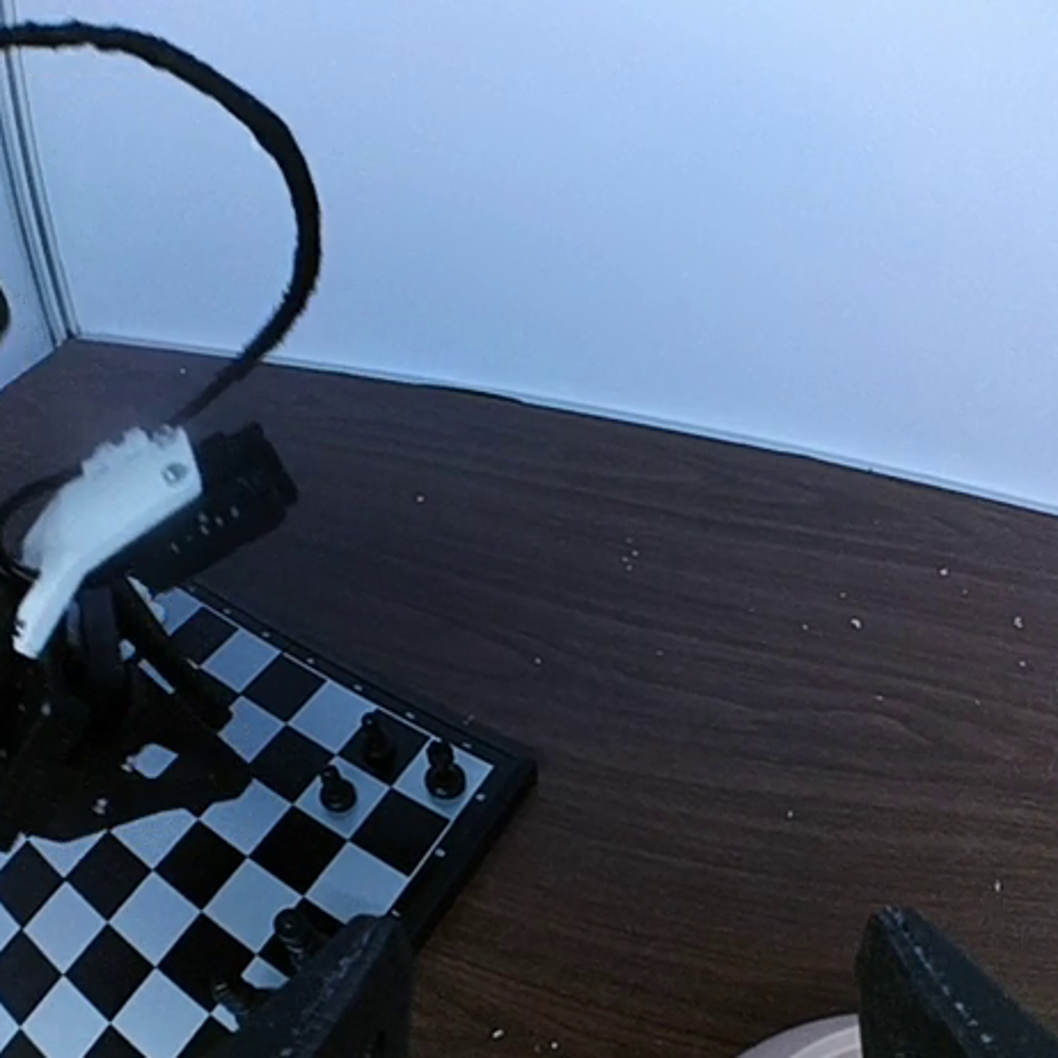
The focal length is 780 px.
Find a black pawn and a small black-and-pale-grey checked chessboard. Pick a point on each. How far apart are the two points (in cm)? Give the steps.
Black pawn: pixel (445, 777), depth: about 31.8 cm
Small black-and-pale-grey checked chessboard: pixel (53, 967), depth: about 22.4 cm
Gap in the image plane: about 17.1 cm
Depth gap = 31.8 - 22.4 = 9.4 cm
Distance = sqrt(gap in the image plane^2 + depth gap^2) = sqrt(17.1^2 + 9.4^2) = 19.5 cm
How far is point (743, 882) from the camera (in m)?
0.31
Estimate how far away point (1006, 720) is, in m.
0.38
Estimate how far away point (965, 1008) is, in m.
0.07
